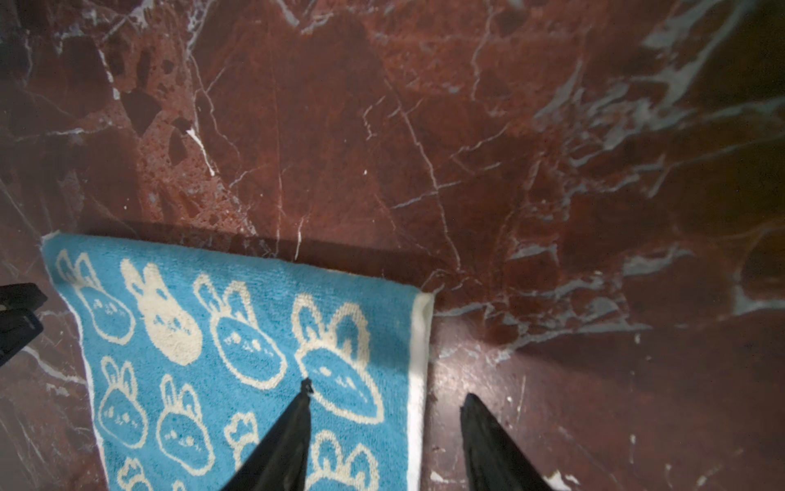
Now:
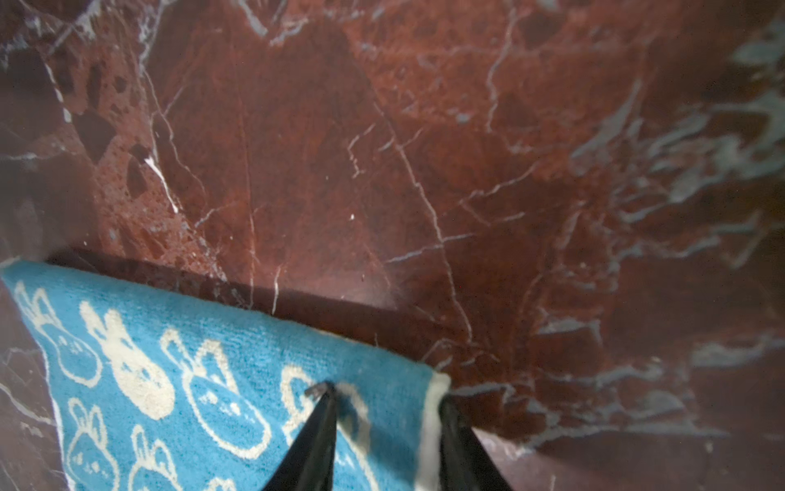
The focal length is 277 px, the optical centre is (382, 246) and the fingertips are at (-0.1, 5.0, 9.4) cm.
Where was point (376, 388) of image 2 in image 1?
[375, 301]
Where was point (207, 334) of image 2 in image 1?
[234, 276]
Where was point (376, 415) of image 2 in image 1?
[375, 323]
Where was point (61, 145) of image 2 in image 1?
[109, 120]
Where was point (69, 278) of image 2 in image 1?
[109, 243]
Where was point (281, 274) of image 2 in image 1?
[304, 224]
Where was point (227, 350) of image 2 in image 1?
[251, 288]
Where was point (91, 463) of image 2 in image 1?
[122, 415]
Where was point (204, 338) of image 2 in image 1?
[231, 280]
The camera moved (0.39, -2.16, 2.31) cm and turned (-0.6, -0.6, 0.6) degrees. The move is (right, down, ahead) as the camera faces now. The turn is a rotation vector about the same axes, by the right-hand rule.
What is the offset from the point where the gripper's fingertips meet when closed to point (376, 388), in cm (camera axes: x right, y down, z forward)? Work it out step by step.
Same point in image 1: (375, 301)
Lens distortion: small
Without the rotation = (375, 301) rotated by (0.6, 0.6, -0.6) degrees = (378, 298)
Disparity in y = 298 - 388 = -90 px
Pixels from centre = 298 - 246 = 52 px
Depth = (focal length · move down - pixels from centre · move ahead) / disparity = (277 · (-2.16) - 52 · 2.31) / (-90) = (-598.32 - 120.12) / (-90) = -718.44 / (-90) = 8.0 cm
Right of the camera ≈ -0.2 cm
Down from the camera ≈ 3.8 cm
Offset = (right, down, depth) - fingertips = (-0.2, 3.8, 8.0) - (-0.1, 5.0, 9.4) = (-0.1, -1.2, -1.4) cm
Is that point where the fingertips would close? maybe
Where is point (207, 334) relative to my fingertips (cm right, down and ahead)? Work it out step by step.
Same point in image 1: (234, 276)
Lens distortion: small
Without the rotation = (234, 276) rotated by (0.6, 0.6, -0.6) degrees = (238, 274)
Disparity in y = 274 - 334 = -60 px
Pixels from centre = 274 - 246 = 28 px
Depth = (focal length · move down - pixels from centre · move ahead) / disparity = (277 · (-2.16) - 28 · 2.31) / (-60) = (-598.32 - 64.68) / (-60) = -663 / (-60) = 11.1 cm
Right of the camera ≈ -7.0 cm
Down from the camera ≈ 3.3 cm
Offset = (right, down, depth) - fingertips = (-7.0, 3.3, 11.1) - (-0.1, 5.0, 9.4) = (-6.9, -1.7, 1.7) cm
Is that point where the fingertips would close? no
